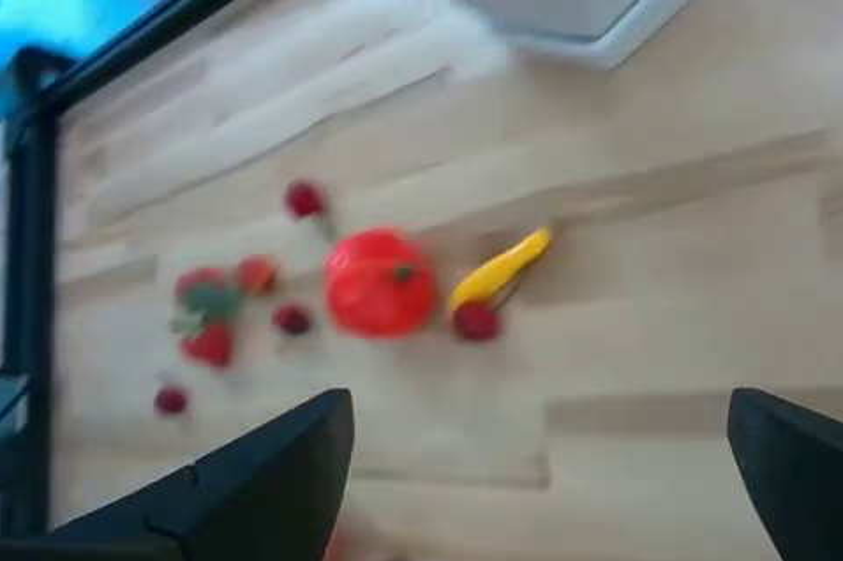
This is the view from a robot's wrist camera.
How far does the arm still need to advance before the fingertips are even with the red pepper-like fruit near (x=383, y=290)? 179 millimeters.
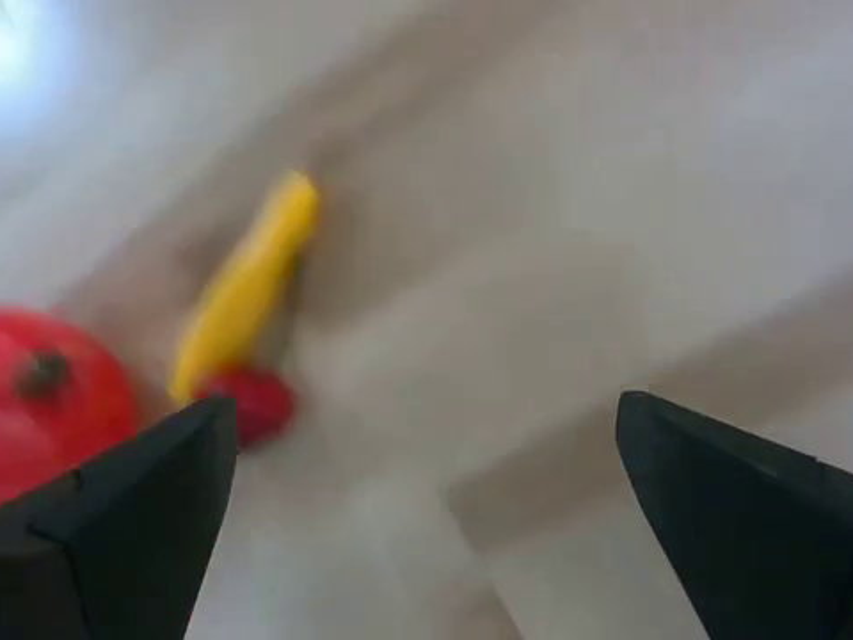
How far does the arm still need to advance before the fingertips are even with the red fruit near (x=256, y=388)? 28 millimeters.
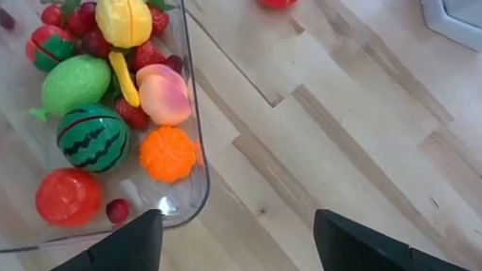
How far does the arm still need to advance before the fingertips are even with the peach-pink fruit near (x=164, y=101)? 188 millimeters.
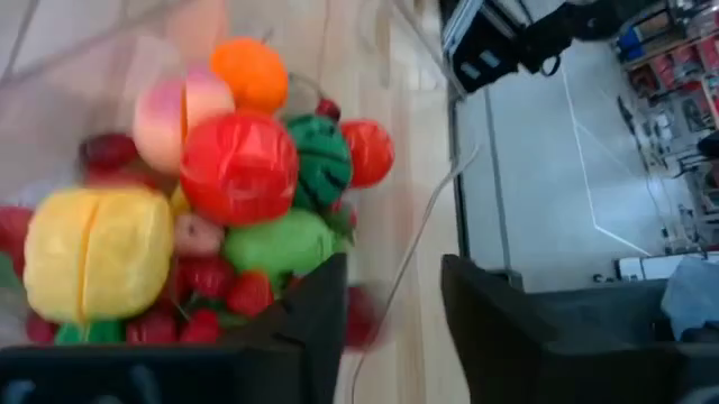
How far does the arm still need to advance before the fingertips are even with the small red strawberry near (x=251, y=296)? 56 millimeters.
